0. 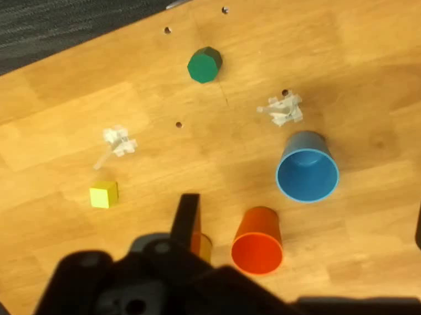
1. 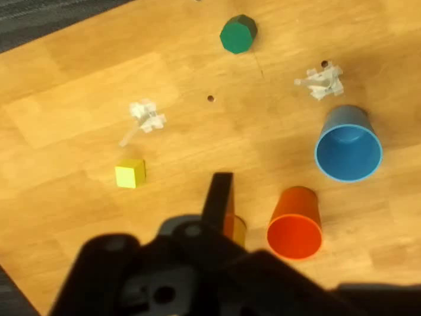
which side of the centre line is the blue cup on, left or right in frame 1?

Right.

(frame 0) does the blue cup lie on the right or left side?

Right.

